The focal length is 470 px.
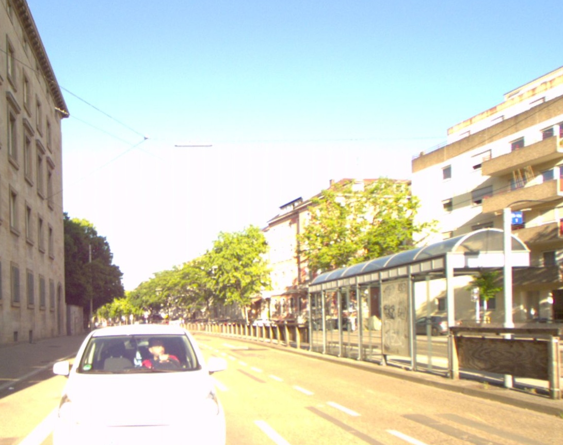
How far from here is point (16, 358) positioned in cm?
1650

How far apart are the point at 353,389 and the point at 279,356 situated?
794 centimetres

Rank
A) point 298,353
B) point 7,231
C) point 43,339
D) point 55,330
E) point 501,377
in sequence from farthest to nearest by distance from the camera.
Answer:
point 55,330 → point 43,339 → point 7,231 → point 298,353 → point 501,377

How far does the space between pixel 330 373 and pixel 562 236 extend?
1111 inches

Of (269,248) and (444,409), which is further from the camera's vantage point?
(269,248)

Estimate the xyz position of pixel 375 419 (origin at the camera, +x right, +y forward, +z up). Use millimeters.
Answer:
(1425, 7511, -3034)

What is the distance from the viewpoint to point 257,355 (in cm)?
1874

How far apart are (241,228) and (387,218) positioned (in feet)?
99.8

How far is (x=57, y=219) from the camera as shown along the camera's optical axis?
3555cm

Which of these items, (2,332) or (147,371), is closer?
(147,371)

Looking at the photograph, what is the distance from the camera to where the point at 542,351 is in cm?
836

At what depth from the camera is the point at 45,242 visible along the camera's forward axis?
3080 cm

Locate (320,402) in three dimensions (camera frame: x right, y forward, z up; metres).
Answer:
(0.72, 8.82, -3.32)

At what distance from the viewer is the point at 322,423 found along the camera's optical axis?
7.11 m

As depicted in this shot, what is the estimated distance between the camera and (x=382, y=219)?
1884 inches

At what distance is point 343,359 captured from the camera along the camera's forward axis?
1551 cm

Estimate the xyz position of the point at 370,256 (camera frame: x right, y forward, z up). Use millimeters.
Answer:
(7802, 49322, -3548)

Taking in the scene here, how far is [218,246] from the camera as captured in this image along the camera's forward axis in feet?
225

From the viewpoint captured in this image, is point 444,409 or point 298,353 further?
point 298,353

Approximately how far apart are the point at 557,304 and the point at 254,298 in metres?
43.3

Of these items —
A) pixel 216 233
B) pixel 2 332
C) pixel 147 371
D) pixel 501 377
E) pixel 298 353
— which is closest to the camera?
pixel 147 371

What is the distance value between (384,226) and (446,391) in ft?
122

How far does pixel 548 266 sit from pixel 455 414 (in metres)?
31.6
